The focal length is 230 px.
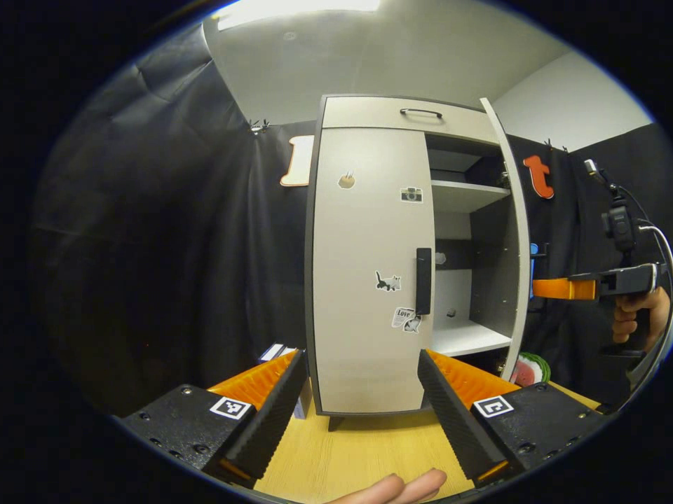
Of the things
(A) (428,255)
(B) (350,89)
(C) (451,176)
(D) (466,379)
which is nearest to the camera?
(D) (466,379)

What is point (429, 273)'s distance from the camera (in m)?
0.40

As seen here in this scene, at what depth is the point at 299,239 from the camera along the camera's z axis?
97.5cm

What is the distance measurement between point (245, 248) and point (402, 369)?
2.823 ft

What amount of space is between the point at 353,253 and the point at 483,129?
55.3 centimetres

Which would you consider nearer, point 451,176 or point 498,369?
point 498,369

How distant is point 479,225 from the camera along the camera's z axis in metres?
0.64

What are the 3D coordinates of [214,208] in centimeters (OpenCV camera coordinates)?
(-47.3, -18.8, 76.2)

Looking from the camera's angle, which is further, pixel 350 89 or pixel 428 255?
pixel 350 89

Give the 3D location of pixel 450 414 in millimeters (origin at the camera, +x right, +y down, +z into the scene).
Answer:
(50, 87, 67)

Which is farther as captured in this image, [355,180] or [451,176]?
[451,176]

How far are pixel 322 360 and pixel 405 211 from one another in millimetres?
408

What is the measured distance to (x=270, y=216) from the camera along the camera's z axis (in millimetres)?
991

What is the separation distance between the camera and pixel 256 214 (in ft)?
3.27

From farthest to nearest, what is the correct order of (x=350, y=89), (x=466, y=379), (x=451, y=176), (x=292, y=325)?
(x=350, y=89) → (x=292, y=325) → (x=451, y=176) → (x=466, y=379)

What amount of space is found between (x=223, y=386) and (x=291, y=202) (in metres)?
0.97

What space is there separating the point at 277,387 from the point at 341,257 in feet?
1.18

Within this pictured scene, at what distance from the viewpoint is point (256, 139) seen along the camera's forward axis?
1.04 meters

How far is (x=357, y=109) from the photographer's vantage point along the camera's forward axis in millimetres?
483

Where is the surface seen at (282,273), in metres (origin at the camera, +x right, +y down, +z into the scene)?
(-0.242, 0.106, 0.969)

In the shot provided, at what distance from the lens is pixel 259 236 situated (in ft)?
3.23

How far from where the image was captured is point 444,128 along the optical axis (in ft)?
1.49

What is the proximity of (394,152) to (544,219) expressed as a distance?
78.4 cm
